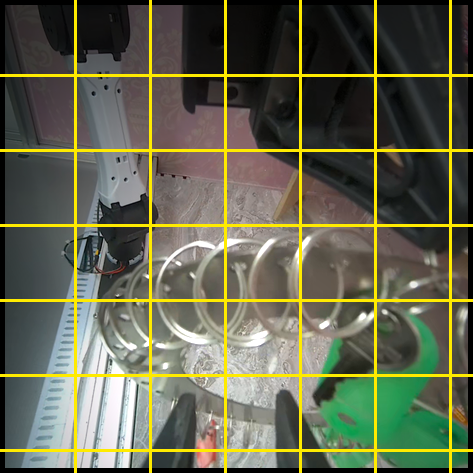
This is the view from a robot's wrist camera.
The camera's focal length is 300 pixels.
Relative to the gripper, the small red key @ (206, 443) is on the left.
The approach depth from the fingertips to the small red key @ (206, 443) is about 194 mm.
